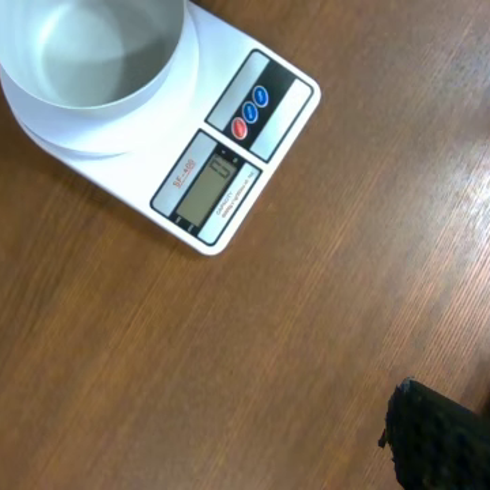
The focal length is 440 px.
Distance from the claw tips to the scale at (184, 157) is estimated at 24.3 centimetres.
